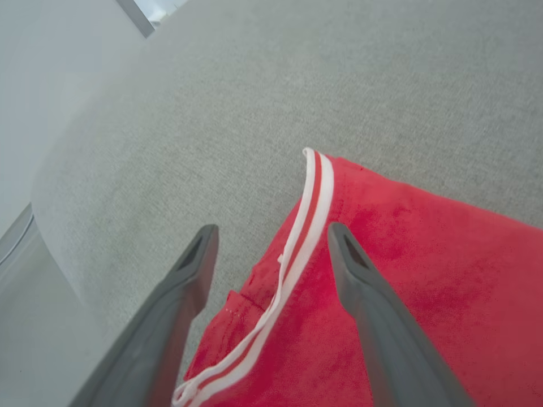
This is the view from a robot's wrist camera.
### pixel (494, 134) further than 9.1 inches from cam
no

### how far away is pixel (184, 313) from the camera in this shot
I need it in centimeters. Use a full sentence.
Along the camera's viewing axis, pixel (184, 313) is 8 centimeters out.

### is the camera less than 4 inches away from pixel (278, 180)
no

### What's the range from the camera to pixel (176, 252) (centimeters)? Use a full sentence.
The range from the camera to pixel (176, 252) is 22 centimeters.

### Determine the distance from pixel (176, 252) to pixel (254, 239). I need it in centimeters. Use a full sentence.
The vector from pixel (176, 252) to pixel (254, 239) has a length of 7 centimeters.

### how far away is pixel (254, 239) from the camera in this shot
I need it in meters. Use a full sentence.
From the viewpoint of this photo, pixel (254, 239) is 0.19 meters away.

